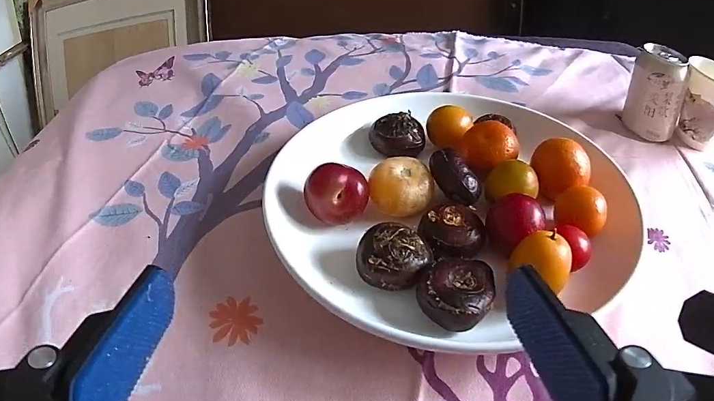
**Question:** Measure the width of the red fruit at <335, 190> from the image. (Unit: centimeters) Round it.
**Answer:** I'd estimate 4cm.

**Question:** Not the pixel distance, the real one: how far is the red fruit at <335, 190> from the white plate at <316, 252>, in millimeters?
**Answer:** I'd say 40mm.

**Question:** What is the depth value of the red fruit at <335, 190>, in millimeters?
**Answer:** Maybe 256mm.

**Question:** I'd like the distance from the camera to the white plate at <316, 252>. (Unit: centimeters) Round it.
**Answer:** About 25cm.

